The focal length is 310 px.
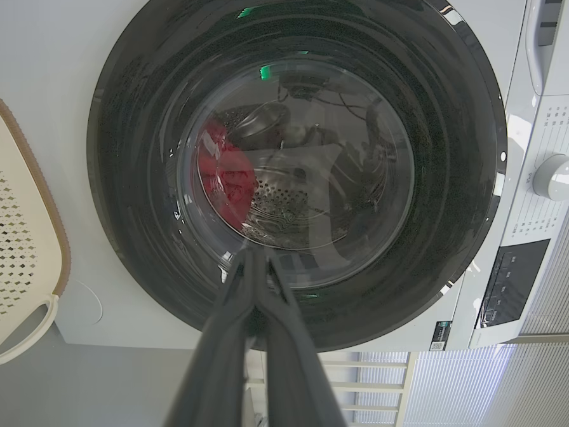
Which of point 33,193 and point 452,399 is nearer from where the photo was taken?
point 33,193

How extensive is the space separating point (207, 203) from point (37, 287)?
0.24 meters

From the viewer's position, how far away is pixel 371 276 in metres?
0.40

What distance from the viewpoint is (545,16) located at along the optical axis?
0.28m

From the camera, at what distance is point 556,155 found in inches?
13.80

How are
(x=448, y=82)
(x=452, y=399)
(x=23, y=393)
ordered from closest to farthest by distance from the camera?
(x=448, y=82), (x=23, y=393), (x=452, y=399)

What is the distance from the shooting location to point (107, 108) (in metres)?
0.30

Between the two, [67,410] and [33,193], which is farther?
[67,410]

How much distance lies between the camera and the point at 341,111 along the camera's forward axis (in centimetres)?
36.3

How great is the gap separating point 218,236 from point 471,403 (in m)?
1.81

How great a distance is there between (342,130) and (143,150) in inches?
9.07

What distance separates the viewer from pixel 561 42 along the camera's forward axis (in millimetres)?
295

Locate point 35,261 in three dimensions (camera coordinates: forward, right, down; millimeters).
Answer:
(390, -336, 65)

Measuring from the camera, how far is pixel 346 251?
42.6 cm

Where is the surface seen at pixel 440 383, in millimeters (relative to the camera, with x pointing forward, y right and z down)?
(1550, 750, 821)

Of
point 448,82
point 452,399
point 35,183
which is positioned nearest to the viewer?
point 448,82

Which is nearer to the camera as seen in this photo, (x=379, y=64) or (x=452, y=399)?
(x=379, y=64)

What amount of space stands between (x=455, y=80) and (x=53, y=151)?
450mm

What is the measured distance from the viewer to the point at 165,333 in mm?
499

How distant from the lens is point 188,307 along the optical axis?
16.00 inches

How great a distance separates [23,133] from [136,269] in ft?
0.72

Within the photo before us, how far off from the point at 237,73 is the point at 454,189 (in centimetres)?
26.0

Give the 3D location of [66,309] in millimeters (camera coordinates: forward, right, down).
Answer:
(489, -362, 161)
